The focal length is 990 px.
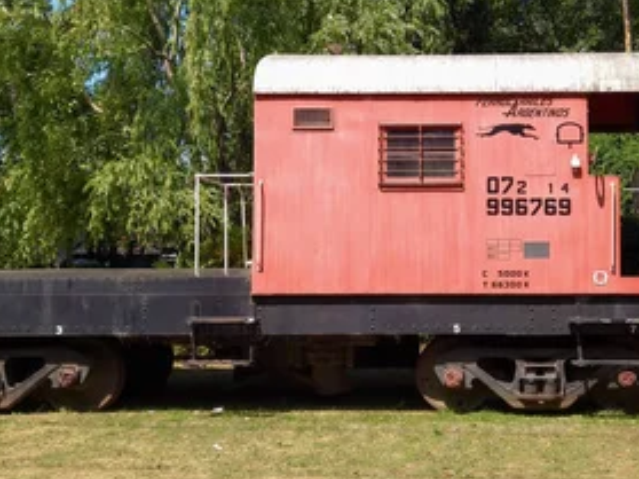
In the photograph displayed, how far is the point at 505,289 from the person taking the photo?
9784 mm

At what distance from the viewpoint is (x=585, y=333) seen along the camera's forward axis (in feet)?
32.7

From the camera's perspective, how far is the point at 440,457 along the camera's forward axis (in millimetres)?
8294

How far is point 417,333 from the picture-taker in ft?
32.0

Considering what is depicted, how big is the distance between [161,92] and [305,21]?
125 inches

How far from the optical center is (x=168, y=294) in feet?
32.1

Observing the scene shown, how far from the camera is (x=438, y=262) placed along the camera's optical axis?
979 centimetres

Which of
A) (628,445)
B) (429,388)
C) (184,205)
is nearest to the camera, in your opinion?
(628,445)

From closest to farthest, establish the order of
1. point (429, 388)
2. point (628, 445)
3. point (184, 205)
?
point (628, 445), point (429, 388), point (184, 205)

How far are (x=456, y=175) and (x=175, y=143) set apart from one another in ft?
24.2

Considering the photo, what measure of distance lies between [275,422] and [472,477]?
109 inches

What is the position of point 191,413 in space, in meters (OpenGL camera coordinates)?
(-1.35, -1.82, -10.40)

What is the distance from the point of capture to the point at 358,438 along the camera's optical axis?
29.7ft

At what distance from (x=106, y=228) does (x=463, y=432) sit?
918 centimetres

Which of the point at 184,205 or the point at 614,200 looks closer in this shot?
the point at 614,200

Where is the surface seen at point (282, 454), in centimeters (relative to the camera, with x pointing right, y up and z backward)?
(-31, -180, -838)

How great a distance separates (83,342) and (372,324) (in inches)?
118

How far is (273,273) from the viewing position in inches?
386

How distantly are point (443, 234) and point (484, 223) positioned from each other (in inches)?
16.4

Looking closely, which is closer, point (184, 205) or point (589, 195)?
point (589, 195)

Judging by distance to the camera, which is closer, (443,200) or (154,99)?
(443,200)

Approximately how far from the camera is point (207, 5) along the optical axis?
15.6 metres

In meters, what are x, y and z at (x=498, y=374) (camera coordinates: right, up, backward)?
(1.81, -1.37, -10.31)
